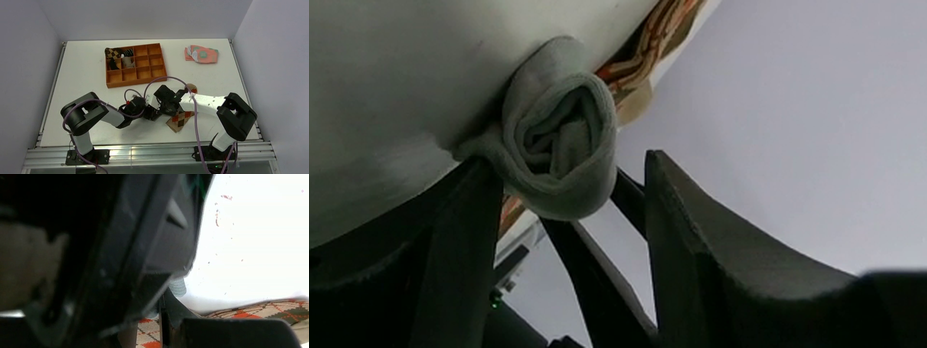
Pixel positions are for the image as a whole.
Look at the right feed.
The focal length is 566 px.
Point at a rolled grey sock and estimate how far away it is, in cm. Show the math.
Location: (559, 131)
Edge pixels: (516, 195), (601, 81)
Size in pixels = √((601 - 516)² + (195 - 81)²) = 142 px
Real size ≈ 3.4 cm
Depth = focal length × real size / size in pixels = 566 × 3.4 / 142 = 13.6 cm
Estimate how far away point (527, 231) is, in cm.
48.9
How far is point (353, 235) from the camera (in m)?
0.088
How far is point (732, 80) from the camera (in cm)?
64.6
